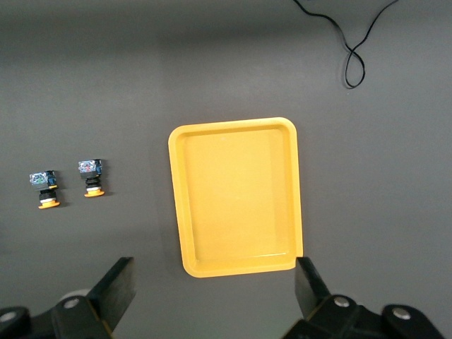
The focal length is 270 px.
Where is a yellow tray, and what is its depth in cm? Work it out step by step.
Location: (234, 169)
Endpoints: (230, 121), (244, 272)
Apparent span = √((244 − 230)² + (272 − 121)²) = 152 px
True span ≈ 33.4 cm
Distance from the camera = focal length × true span ÷ apparent span = 270 × 33.4 ÷ 152 = 59.3 cm
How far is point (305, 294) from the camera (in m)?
0.128
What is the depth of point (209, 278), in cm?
63.6
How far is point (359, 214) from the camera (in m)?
0.620
